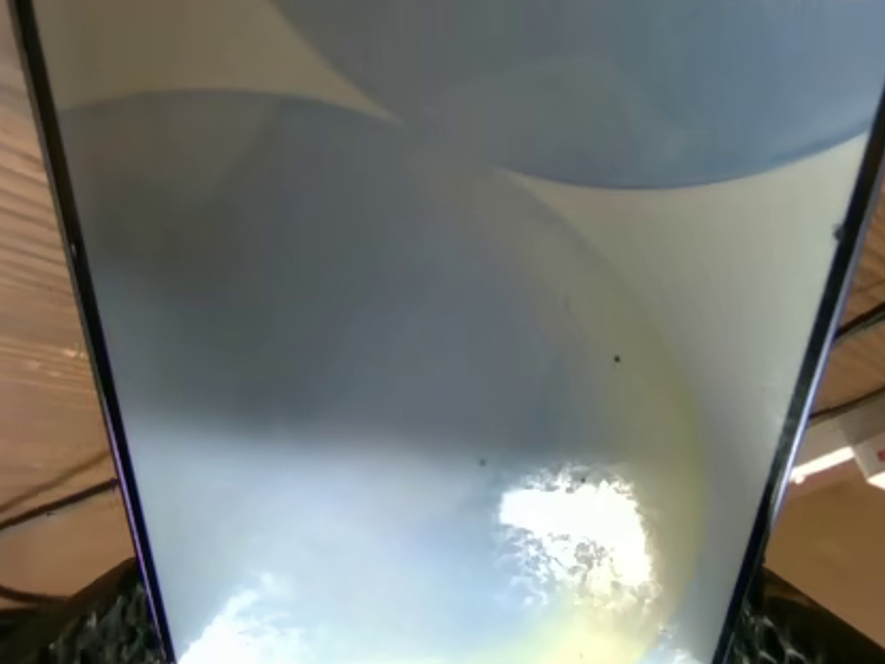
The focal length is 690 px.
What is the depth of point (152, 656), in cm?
8.5
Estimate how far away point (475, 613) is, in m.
0.09
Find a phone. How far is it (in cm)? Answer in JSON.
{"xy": [462, 198], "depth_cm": 6.3}
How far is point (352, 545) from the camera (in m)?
0.08
